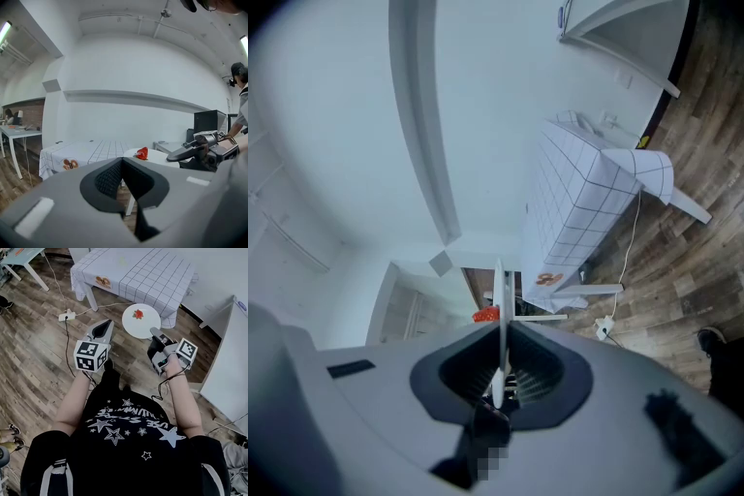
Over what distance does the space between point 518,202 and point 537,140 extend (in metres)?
0.480

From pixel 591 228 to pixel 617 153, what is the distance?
0.213 metres

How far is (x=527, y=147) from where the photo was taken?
76.7 centimetres

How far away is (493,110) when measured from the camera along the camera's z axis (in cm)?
61.6

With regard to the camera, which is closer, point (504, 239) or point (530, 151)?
point (530, 151)

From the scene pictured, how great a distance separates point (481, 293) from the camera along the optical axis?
3158 millimetres

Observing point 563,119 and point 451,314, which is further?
point 451,314

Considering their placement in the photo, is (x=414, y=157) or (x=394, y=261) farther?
(x=394, y=261)

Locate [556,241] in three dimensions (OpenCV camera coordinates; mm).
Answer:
(181, -19, 415)

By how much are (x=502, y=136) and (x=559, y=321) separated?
216.5cm

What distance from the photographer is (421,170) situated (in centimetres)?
85.8

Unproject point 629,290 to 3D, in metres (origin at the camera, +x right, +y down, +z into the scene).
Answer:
(0.928, 0.302, 0.766)

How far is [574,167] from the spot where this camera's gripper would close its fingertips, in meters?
0.375

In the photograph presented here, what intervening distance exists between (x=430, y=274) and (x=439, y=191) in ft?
3.262

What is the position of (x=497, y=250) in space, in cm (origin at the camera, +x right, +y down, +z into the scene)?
(1.4, 2.4, 143.8)

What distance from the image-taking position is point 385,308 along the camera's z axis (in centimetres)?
136.0

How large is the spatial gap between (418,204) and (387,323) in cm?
320.8

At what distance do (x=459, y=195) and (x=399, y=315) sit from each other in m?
3.506

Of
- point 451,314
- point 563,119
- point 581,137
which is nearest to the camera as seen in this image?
point 581,137

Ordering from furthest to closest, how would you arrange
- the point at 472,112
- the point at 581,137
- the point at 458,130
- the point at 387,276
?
the point at 387,276 > the point at 458,130 > the point at 472,112 > the point at 581,137

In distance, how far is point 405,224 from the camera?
1.215 m

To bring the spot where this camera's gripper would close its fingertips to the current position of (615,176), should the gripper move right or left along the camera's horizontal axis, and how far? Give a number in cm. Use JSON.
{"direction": "right", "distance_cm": 25.1}

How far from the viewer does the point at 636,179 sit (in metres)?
0.212

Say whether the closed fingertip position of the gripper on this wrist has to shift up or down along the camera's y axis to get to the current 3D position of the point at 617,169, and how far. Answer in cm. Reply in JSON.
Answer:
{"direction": "up", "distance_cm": 21.5}

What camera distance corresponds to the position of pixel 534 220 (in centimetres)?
69.4

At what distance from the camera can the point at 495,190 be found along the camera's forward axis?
41.38 inches

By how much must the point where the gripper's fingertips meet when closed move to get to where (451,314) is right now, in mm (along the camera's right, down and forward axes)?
(-1634, 2365, 4926)
